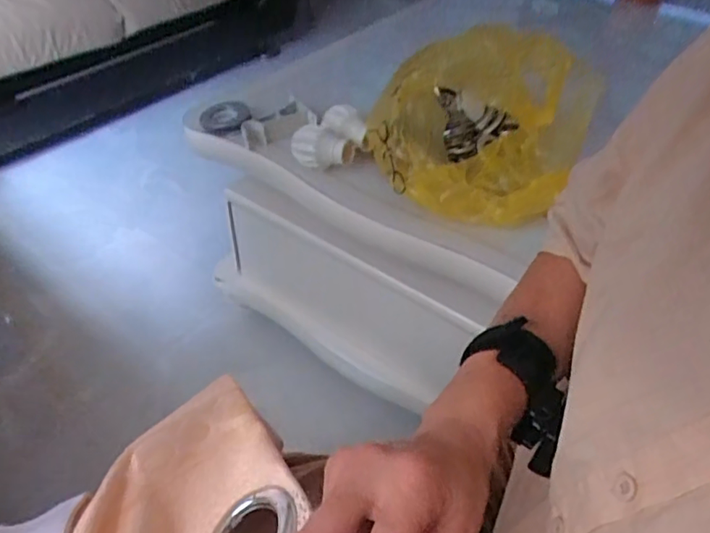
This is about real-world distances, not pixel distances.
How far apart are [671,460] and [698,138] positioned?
147mm

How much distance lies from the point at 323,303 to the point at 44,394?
54.6 centimetres

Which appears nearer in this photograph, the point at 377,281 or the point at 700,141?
the point at 700,141

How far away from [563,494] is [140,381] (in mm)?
959

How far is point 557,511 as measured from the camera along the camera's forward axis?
0.277 m

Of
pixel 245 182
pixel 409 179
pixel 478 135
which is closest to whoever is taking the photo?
pixel 409 179

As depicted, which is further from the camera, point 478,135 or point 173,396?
point 173,396

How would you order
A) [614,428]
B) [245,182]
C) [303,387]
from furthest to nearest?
[303,387] → [245,182] → [614,428]

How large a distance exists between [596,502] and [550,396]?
0.380 feet

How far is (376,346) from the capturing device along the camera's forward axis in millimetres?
911

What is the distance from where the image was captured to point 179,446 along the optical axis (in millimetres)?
361

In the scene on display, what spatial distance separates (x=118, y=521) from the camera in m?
0.321

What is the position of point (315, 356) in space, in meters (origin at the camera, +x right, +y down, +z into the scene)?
(-0.070, 0.162, 0.995)

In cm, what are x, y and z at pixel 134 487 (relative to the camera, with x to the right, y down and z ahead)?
(-13.5, 13.5, 33.8)

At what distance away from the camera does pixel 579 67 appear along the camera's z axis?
692 millimetres

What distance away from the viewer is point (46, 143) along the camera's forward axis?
161.4cm

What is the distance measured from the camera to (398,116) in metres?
0.657

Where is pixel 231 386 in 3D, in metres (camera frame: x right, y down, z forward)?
(-0.088, 0.086, 0.394)

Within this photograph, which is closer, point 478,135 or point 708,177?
point 708,177

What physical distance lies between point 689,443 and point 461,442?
0.361 feet

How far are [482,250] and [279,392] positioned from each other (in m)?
0.539

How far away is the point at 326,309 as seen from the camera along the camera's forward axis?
93.4 centimetres

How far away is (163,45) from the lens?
77.33 inches
